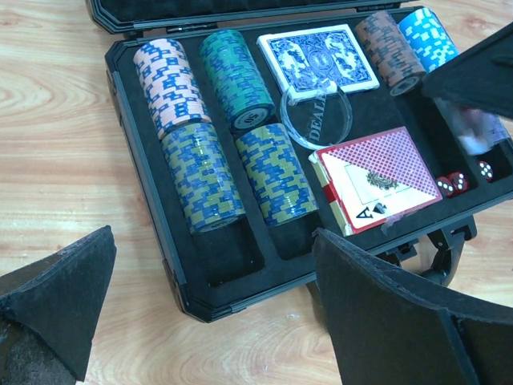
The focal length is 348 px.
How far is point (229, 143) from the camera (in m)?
0.25
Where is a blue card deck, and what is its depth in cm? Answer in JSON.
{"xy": [317, 60], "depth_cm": 28.4}
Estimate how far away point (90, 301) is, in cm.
12.0
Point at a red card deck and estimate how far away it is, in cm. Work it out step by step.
Location: (380, 172)
Opposite edges: (359, 139), (391, 216)
Size in pixels = √((391 − 359)² + (216 − 139)²) = 83 px
True size ≈ 6.3 cm
Distance from the camera = focal length × true size / size in pixels = 348 × 6.3 / 83 = 26.4 cm
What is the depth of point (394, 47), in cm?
29.8
